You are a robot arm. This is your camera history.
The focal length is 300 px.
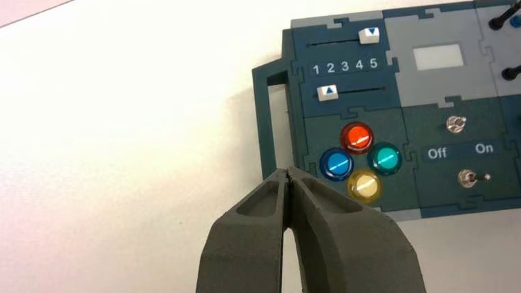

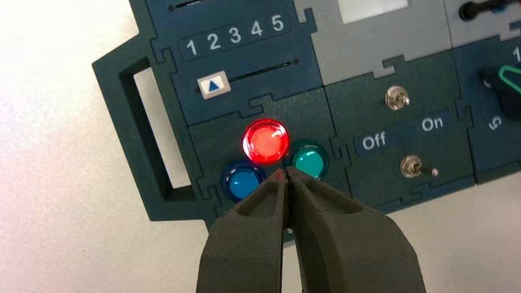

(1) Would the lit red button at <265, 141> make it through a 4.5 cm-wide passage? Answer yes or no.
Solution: yes
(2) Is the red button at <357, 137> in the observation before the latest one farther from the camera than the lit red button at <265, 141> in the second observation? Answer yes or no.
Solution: yes
